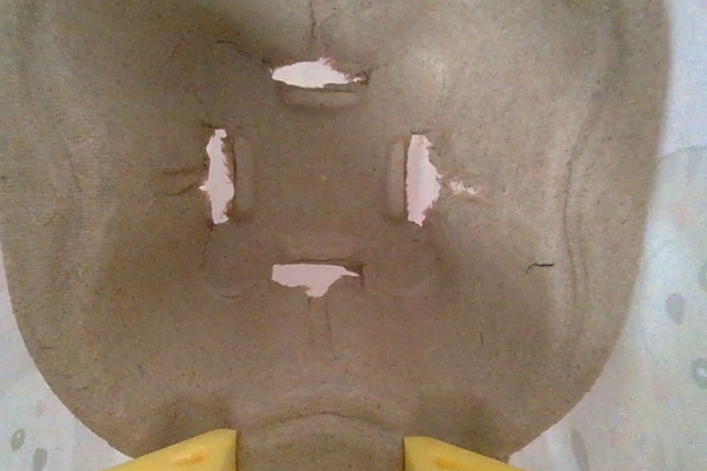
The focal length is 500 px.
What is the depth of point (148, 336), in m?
0.097
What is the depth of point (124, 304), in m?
0.094
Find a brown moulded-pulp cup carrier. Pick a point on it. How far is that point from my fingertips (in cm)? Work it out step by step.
Where the fingertips would meet: at (320, 455), depth ≈ 9.3 cm
Brown moulded-pulp cup carrier: at (319, 197), depth ≈ 11.7 cm
Forward = object depth - fingertip depth = 11.7 - 9.3 = 2.4 cm
Right of the fingertips ≈ 0.0 cm
Down from the fingertips ≈ -5.1 cm
Straight-line distance = sqrt(forward^2 + right^2 + down^2) = sqrt(2.4^2 + 0.0^2 + (-5.1)^2) = 5.6 cm
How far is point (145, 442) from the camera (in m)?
0.090
